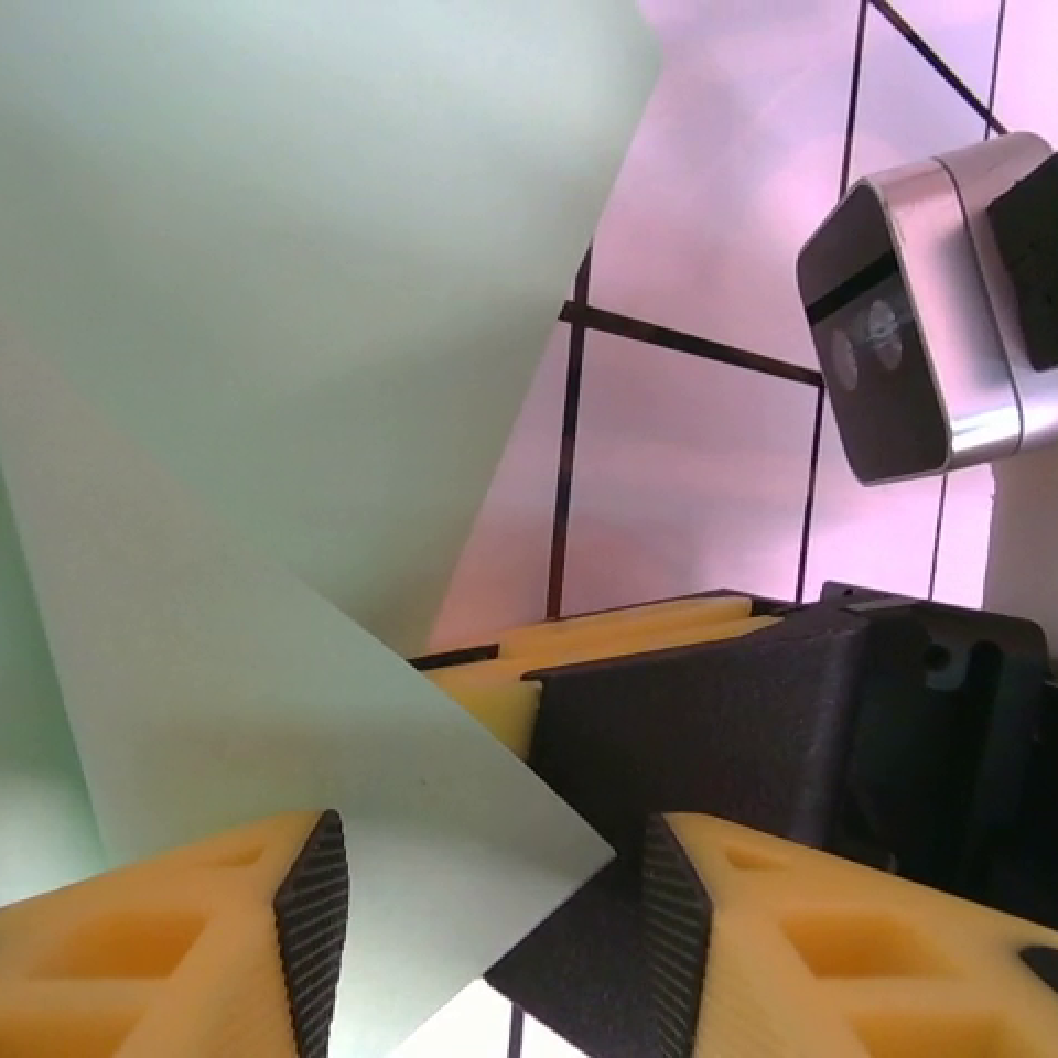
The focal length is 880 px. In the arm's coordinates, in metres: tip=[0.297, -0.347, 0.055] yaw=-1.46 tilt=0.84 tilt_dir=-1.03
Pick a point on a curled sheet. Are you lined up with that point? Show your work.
Curled sheet: at (263, 243)
Where the gripper would land if it went straight down: (317, 764)
Gap right in the image ≈ 0.002 m
Gap up in the image ≈ 0.069 m
Image right, in the arm's axes = (cos(yaw), sin(yaw)) = (cos(-1.46), sin(-1.46)) = (0.111, -0.994)
Image up, in the arm's axes = (-sin(yaw), cos(yaw)) = (0.994, 0.111)
Move = gap right × image right + gap up × image up = 0.002 × (0.111, -0.994) + 0.069 × (0.994, 0.111) = (0.069, 0.006) m
Goal = tip + move = (0.297, -0.347) + (0.069, 0.006) = (0.366, -0.341) m
Length of the move = √(0.069² + 0.006²) = 0.069 m
Lined up (within 0.02 m)? 0.069 ≥ 0.02, so no
